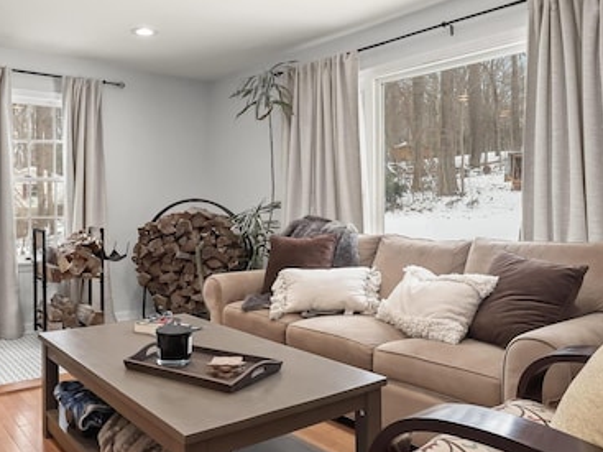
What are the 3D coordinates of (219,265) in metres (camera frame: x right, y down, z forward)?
(-0.70, 0.33, 4.54)

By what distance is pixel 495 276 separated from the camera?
2.63 m

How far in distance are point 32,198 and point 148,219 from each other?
1.10 metres

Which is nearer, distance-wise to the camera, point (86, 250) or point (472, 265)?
point (472, 265)

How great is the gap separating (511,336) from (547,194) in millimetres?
992

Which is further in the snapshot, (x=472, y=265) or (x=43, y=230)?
(x=43, y=230)

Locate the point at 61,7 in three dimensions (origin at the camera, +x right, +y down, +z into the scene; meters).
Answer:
(-1.55, -1.41, 3.32)

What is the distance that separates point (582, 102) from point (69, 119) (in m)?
3.80

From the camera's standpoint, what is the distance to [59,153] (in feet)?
15.2

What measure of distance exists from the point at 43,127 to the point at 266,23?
7.22 feet

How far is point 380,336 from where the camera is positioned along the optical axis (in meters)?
2.62

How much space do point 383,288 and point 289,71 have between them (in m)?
2.11

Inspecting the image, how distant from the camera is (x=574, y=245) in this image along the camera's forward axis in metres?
2.65

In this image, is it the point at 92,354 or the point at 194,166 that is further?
the point at 194,166

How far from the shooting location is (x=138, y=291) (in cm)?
509

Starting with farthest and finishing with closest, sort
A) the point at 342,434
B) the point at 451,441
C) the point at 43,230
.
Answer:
the point at 43,230, the point at 342,434, the point at 451,441

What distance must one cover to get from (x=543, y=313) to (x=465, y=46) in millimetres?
1808

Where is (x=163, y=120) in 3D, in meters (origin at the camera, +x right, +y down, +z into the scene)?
(-1.37, -1.04, 5.24)

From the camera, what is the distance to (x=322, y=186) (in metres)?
4.20

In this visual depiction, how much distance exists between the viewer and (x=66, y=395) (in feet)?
7.50

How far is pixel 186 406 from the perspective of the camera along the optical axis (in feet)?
5.22

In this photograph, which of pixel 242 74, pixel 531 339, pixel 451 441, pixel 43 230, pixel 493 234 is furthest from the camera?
pixel 242 74

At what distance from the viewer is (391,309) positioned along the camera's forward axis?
2.74 metres
